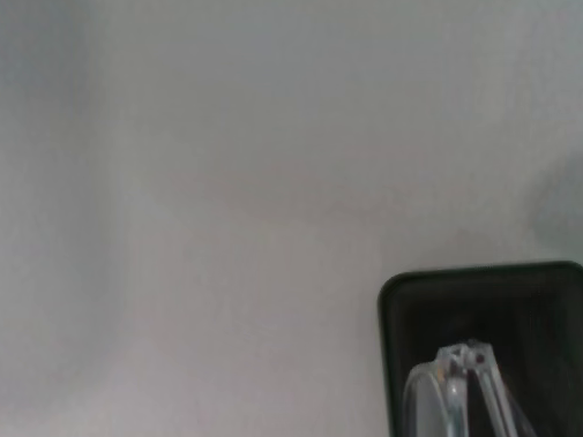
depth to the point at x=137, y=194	0.251 metres
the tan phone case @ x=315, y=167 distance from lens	not in the image
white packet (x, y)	no white packet visible
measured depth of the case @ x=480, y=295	0.221 metres
